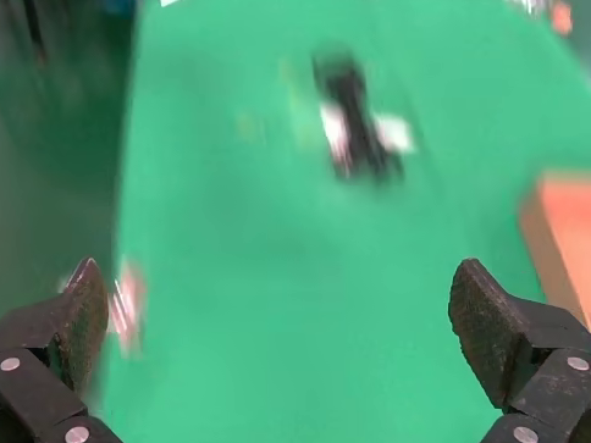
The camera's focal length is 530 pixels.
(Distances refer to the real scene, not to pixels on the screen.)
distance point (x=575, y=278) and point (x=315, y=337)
Somewhere around 10.0 in.
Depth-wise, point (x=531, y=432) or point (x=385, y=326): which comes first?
Point (x=531, y=432) is closer to the camera.
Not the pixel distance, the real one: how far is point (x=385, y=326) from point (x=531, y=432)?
About 15.7 in.
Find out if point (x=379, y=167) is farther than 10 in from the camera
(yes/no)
yes
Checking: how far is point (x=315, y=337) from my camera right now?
Point (x=315, y=337) sits about 18.2 in away.
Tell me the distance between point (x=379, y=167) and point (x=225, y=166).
Roughly 6.7 in.
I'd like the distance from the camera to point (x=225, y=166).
It's roughly 23.2 in from the lens.
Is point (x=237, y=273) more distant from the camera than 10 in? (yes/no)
yes
